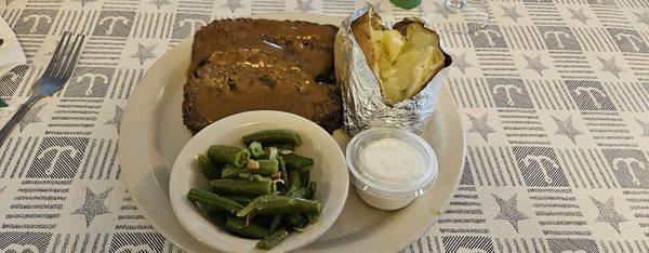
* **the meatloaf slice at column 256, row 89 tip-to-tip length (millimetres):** 119
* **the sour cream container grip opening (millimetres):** 67
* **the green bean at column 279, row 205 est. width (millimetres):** 12
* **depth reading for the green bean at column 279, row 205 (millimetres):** 512
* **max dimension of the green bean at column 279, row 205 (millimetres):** 56
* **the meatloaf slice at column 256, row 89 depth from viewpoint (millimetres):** 595
